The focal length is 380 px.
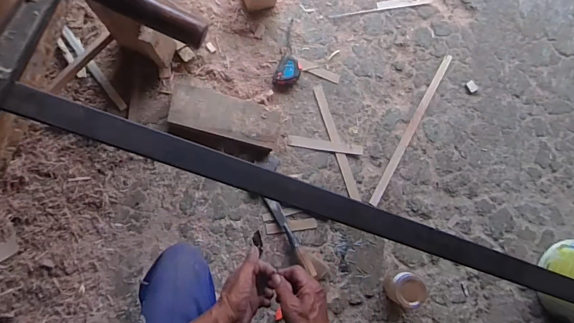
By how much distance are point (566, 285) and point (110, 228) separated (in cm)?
100.6

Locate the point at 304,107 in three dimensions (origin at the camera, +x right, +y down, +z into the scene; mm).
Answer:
(53, -168, 1184)

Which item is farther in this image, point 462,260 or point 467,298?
point 467,298

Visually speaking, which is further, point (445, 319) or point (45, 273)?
point (445, 319)

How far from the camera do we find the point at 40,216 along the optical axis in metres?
0.96

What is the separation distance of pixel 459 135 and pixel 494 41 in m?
0.35

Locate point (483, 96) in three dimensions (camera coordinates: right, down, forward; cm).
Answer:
(64.4, -21.3, 126.4)

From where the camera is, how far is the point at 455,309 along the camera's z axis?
46.96 inches

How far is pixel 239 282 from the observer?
60.8 centimetres

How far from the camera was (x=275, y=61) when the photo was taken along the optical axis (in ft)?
3.87

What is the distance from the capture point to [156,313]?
61.6cm

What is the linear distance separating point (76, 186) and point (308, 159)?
650mm

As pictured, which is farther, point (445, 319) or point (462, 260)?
point (445, 319)

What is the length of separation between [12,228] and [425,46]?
4.184 feet

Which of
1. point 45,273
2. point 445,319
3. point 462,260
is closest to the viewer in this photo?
point 462,260

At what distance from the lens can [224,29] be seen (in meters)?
1.16

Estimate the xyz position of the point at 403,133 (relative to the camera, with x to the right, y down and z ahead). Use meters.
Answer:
(0.369, -0.090, 1.215)

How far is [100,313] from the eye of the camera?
3.329ft

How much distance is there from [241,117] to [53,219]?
558 mm

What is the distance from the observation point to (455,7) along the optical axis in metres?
1.28

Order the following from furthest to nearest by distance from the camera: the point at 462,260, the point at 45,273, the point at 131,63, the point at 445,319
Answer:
the point at 445,319, the point at 131,63, the point at 45,273, the point at 462,260

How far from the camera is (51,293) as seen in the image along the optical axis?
0.96 meters

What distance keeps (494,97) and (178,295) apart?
45.52 inches
